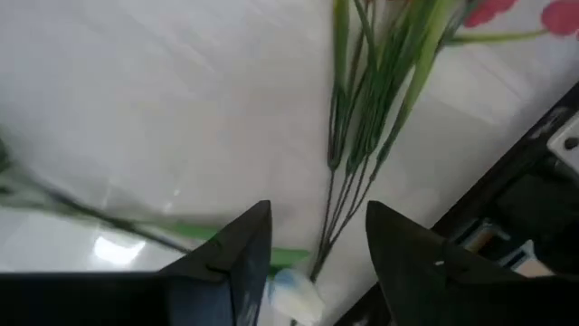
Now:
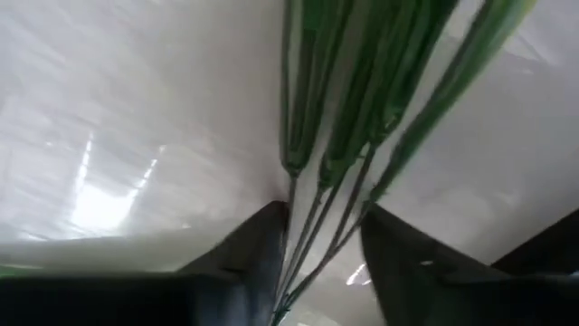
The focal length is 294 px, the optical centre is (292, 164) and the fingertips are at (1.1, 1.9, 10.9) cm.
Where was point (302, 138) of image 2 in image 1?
[335, 154]
